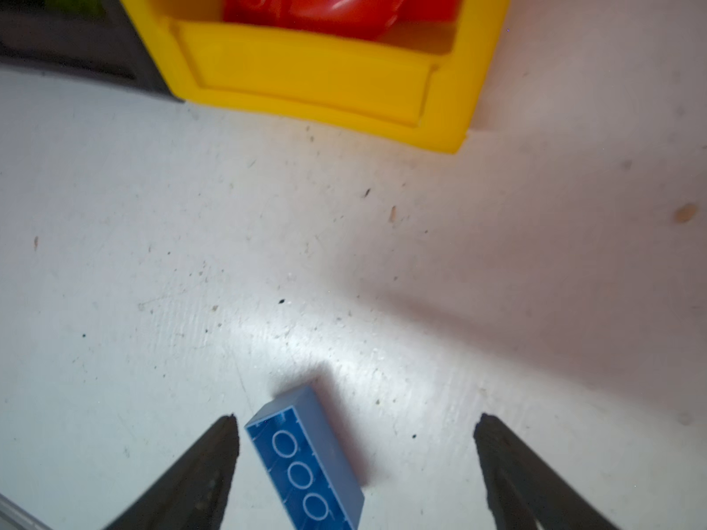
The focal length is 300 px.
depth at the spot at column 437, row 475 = 15.0 cm
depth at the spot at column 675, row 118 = 10.9 cm
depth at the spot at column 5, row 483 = 24.9 cm
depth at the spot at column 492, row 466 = 8.6 cm
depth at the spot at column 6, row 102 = 19.6 cm
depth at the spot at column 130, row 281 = 18.7 cm
